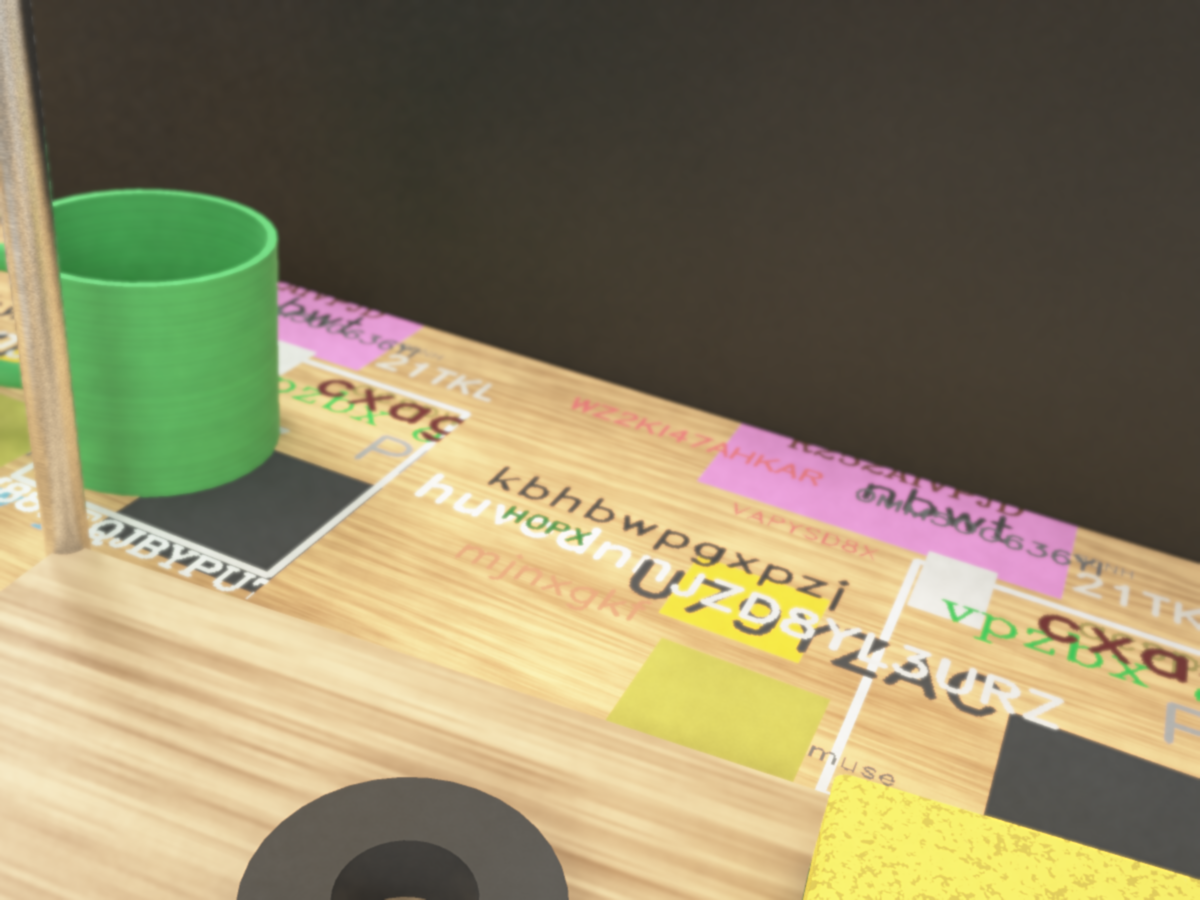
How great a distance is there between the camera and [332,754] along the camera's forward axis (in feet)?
1.11

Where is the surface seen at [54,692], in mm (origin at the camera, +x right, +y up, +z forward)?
(-148, -66, 346)

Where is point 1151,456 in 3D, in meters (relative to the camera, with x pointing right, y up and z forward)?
(0.205, -0.002, 0.476)

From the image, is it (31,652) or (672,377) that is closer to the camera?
(31,652)

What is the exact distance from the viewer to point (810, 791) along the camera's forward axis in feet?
1.13

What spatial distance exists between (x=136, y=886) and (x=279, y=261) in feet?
1.21

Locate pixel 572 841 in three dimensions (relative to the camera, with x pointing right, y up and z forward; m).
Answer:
(-0.007, -0.098, 0.321)

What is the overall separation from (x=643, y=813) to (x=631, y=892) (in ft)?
0.09

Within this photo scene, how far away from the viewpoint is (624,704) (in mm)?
382

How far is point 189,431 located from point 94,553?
0.06 m

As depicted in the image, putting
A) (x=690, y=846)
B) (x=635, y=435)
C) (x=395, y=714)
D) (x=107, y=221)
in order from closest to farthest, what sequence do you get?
(x=690, y=846), (x=395, y=714), (x=107, y=221), (x=635, y=435)

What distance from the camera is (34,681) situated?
1.144 ft

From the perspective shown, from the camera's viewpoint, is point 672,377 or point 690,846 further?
point 672,377

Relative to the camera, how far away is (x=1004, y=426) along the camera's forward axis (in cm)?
49.5

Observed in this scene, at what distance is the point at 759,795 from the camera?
34.2 cm

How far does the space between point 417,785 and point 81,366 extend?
0.20m

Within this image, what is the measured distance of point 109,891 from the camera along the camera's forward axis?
0.962ft

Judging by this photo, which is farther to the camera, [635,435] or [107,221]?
[635,435]

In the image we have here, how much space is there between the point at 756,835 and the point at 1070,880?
0.08m

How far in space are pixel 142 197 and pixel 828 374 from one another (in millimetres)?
274

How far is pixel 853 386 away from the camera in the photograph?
51.4 centimetres

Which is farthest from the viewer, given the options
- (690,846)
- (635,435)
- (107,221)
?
(635,435)

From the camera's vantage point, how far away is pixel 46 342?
1.188 ft
